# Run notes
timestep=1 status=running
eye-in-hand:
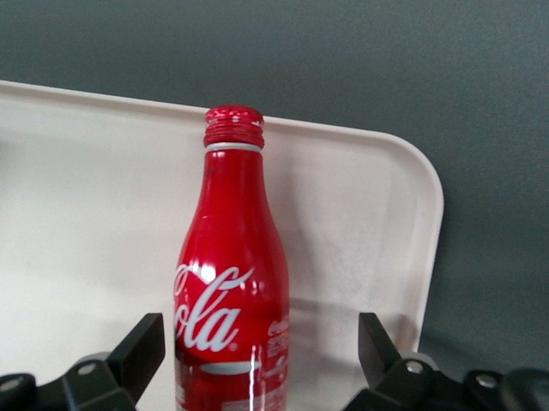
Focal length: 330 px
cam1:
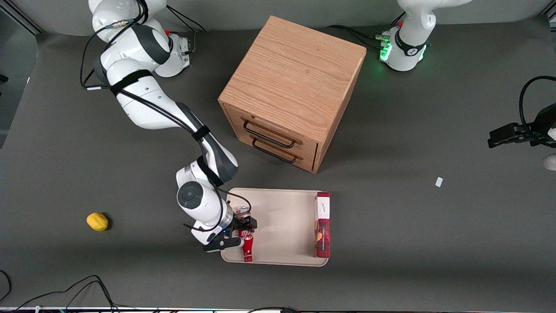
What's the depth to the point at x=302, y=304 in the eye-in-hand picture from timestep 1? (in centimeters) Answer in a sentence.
From the look of it, the point at x=302, y=304 in the eye-in-hand picture from timestep 1 is 17.8 centimetres from the camera.
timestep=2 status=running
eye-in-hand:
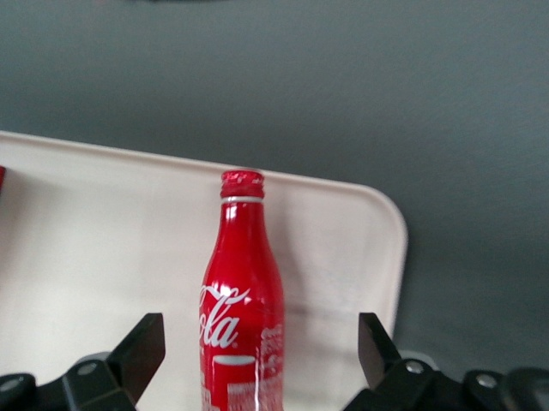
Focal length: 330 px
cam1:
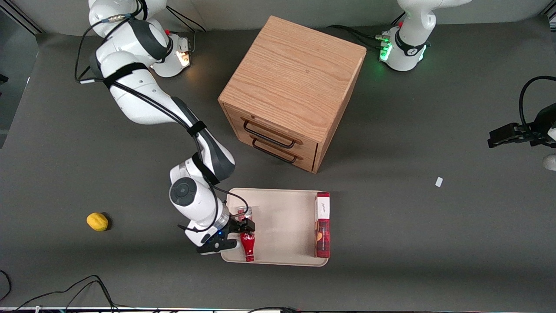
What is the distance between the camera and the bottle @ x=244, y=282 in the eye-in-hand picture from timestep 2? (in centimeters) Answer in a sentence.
Along the camera's viewing axis, the bottle @ x=244, y=282 in the eye-in-hand picture from timestep 2 is 18.9 centimetres out.
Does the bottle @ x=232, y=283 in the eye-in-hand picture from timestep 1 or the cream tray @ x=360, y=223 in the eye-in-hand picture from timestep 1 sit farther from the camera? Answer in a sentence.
Depth comparison of the bottle @ x=232, y=283 in the eye-in-hand picture from timestep 1 and the cream tray @ x=360, y=223 in the eye-in-hand picture from timestep 1: the farther is the cream tray.
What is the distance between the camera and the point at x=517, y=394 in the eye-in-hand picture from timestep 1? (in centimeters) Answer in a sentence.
The estimated depth of the point at x=517, y=394 in the eye-in-hand picture from timestep 1 from the camera is 8.3 centimetres.
